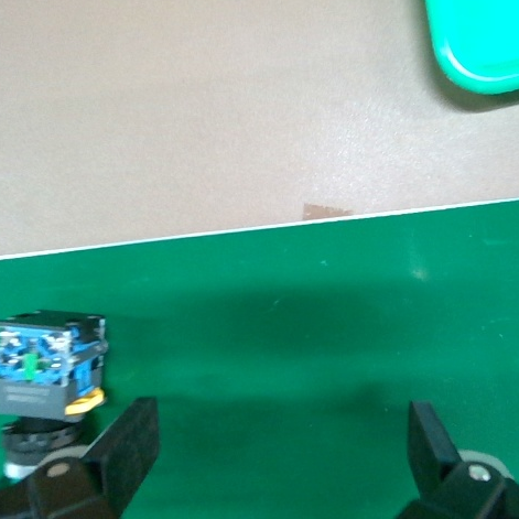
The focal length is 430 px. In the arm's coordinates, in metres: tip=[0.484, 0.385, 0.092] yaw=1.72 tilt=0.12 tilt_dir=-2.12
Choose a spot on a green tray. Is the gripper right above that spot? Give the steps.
Green tray: pixel (501, 40)
Going straight down, the gripper lands at: (295, 388)
Gap right in the image: about 0.112 m
Gap up in the image: about 0.177 m
Image right, in the arm's axes = (cos(yaw), sin(yaw)) = (cos(1.72), sin(1.72)) = (-0.149, 0.989)
Image up, in the arm's axes = (-sin(yaw), cos(yaw)) = (-0.989, -0.149)
Move = gap right * image right + gap up * image up = 0.112 * (-0.149, 0.989) + 0.177 * (-0.989, -0.149) = (-0.192, 0.084) m
Target = tip + move = (0.484, 0.385) + (-0.192, 0.084) = (0.292, 0.469) m
Length of the move = sqrt((-0.192)^2 + 0.084^2) = 0.210 m
Lined up (within 0.02 m)? 0.210 >= 0.02, so no
